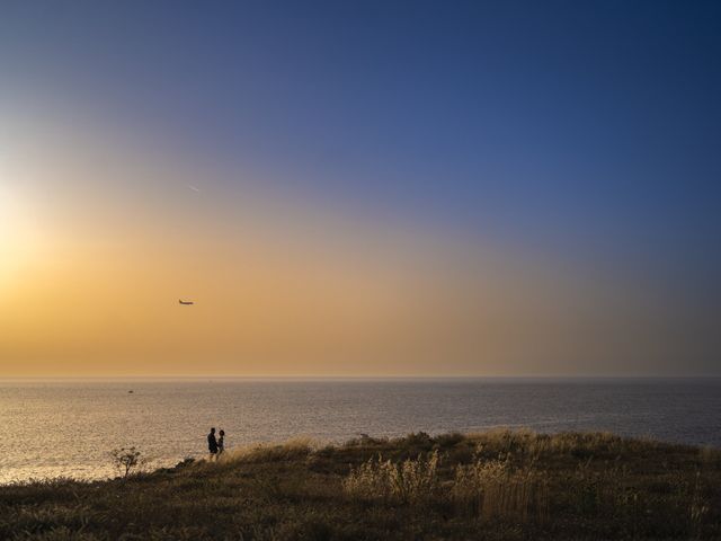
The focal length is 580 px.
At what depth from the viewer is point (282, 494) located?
14.0 metres

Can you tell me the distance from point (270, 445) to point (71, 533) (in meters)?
21.2

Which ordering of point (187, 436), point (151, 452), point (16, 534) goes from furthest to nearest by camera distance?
point (187, 436) → point (151, 452) → point (16, 534)

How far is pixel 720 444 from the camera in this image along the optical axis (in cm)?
4888

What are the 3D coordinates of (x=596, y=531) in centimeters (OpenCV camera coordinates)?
(414, 457, 1020)

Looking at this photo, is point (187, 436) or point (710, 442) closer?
point (710, 442)

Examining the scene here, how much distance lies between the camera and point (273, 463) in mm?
24547

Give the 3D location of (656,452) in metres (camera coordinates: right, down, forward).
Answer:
(13.49, 8.30, 26.55)

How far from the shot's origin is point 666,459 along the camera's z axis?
78.6 ft

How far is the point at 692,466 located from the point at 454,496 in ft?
44.6

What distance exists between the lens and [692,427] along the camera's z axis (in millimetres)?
66625

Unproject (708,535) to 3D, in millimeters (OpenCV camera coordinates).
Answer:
(6073, 4636, 10172)

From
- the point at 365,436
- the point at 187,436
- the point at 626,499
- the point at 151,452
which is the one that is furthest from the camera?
the point at 187,436

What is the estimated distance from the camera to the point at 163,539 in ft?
29.9

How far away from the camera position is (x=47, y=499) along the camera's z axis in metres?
13.7

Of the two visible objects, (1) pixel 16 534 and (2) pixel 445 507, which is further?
(2) pixel 445 507

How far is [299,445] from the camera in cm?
2958

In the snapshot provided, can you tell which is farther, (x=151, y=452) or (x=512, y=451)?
(x=151, y=452)

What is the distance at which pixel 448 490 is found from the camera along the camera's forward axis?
47.6 ft

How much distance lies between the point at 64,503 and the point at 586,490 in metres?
11.5

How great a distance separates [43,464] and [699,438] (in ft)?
182

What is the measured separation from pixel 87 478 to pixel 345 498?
25.0m

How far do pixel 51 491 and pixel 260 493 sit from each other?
5335 millimetres
